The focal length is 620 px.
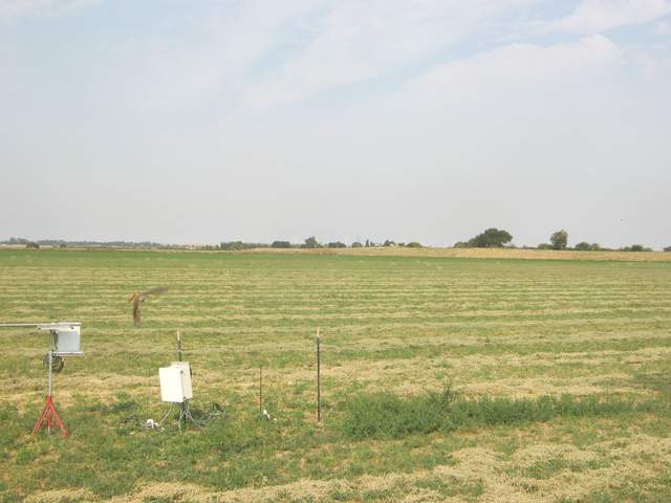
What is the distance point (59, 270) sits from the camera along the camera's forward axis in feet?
157

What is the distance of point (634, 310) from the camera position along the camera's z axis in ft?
88.9

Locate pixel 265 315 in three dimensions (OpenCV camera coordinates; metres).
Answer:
(-2.66, 2.46, 23.75)

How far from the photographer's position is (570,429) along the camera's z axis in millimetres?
9398

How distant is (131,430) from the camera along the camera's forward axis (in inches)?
363

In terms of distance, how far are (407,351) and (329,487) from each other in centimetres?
952

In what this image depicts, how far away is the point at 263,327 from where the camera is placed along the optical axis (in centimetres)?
2073

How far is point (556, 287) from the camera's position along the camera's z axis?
3950 cm

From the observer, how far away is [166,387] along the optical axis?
30.3 feet

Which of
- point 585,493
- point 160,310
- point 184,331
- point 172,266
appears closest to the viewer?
point 585,493

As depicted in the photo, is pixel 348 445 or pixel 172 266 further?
pixel 172 266

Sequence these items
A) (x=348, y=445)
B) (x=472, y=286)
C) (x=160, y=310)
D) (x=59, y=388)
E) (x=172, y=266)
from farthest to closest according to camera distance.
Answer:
(x=172, y=266) → (x=472, y=286) → (x=160, y=310) → (x=59, y=388) → (x=348, y=445)

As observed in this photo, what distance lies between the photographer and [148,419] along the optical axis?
375 inches

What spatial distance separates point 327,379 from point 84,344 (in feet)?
26.5

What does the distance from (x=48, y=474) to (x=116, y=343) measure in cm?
1025

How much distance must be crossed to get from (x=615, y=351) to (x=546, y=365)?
129 inches

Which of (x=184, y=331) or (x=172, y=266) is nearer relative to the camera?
(x=184, y=331)

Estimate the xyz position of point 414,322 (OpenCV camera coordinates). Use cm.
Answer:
(288, 257, 2258)

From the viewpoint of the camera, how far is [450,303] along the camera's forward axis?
29141 millimetres

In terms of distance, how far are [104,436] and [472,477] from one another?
5108mm

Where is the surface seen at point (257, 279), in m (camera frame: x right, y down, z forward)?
(-5.49, 1.95, 43.66)

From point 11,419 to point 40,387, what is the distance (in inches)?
93.8
